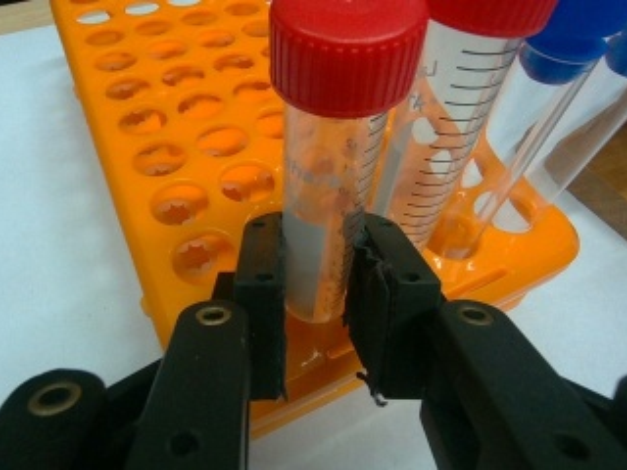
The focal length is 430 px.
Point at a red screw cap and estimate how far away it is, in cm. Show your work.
Position in the image: (345, 44)
Edges: (271, 58), (416, 58)
Size in pixels = 416 - 271 = 145 px
Real size ~ 1.5 cm
Depth = focal length * real size / size in pixels = 430 * 1.5 / 145 = 4.4 cm
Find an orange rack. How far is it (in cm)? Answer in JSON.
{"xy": [169, 57], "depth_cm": 18.4}
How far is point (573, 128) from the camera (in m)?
0.099
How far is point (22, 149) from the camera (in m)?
0.217
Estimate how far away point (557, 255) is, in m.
0.122
